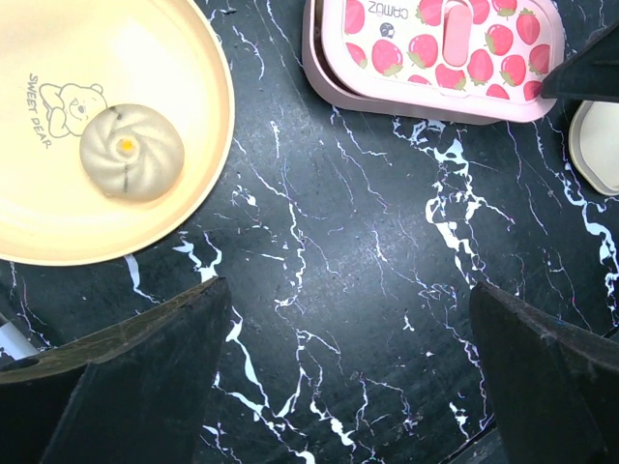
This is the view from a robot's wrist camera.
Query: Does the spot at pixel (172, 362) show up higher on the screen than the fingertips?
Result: No
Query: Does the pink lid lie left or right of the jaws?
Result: Right
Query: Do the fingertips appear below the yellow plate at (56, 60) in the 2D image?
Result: Yes
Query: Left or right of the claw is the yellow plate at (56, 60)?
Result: Left
